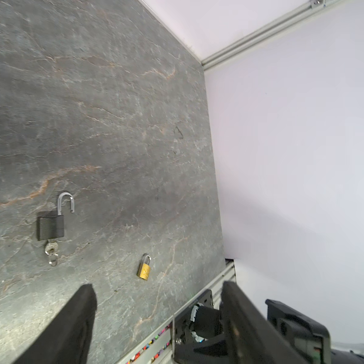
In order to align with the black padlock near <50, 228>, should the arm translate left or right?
left
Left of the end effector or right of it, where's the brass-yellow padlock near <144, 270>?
left
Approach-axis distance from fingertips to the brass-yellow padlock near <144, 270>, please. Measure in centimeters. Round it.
22cm
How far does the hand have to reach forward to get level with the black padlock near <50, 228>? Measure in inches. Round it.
6in
